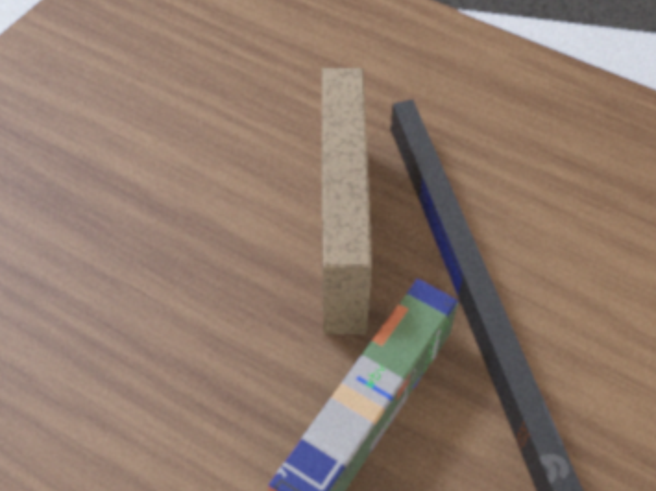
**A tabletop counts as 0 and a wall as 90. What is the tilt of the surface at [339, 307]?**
90°

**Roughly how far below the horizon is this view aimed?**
55°

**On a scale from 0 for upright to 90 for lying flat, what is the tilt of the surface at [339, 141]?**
90°

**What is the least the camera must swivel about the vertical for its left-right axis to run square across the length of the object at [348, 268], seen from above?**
1°

